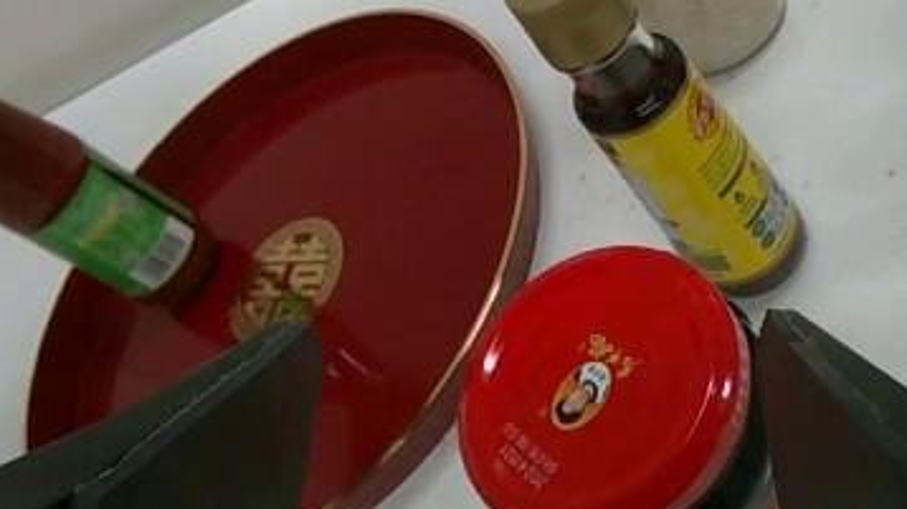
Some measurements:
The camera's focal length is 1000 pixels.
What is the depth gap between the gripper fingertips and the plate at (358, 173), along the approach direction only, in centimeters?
25.9 cm
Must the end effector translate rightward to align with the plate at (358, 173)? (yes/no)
No
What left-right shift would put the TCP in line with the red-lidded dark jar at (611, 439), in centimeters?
Right 1.3 cm
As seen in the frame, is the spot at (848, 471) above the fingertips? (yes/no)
No
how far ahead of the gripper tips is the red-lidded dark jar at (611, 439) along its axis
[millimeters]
11 mm
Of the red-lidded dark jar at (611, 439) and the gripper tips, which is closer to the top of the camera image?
The gripper tips
